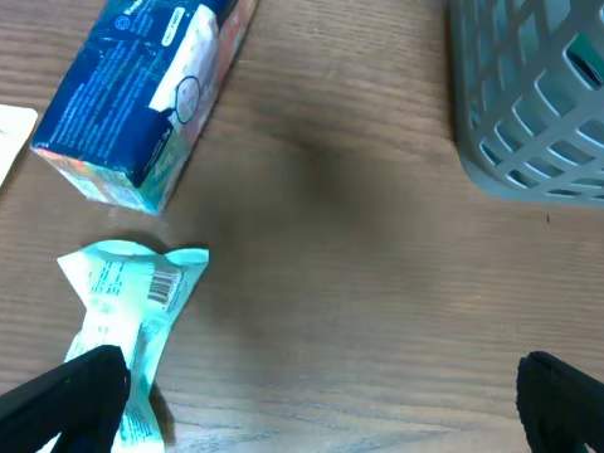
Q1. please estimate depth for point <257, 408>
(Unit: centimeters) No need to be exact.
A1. 25 centimeters.

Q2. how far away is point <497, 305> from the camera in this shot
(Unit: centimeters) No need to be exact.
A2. 28 centimeters.

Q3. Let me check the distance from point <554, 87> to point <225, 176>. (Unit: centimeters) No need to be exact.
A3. 20 centimeters.

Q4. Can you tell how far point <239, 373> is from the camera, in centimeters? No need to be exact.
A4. 25 centimeters.

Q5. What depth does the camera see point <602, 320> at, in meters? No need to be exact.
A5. 0.28 meters.

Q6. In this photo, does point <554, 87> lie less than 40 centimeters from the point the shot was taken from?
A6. Yep.

